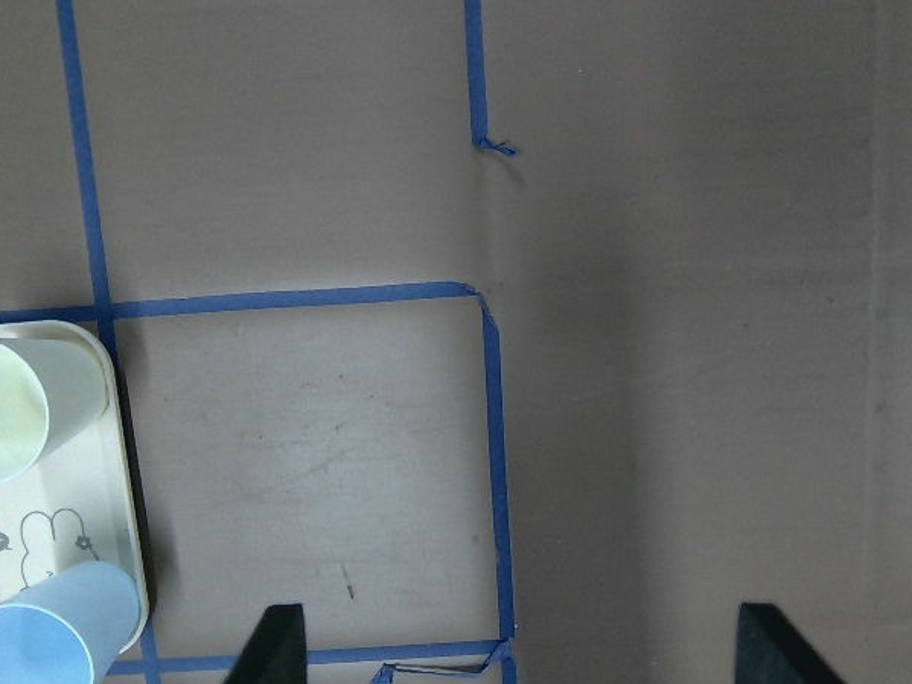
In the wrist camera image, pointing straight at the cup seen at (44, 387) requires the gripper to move up.
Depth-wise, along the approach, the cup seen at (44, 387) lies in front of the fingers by 21.0cm.
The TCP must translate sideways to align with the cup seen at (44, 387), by 23.8cm to the left.
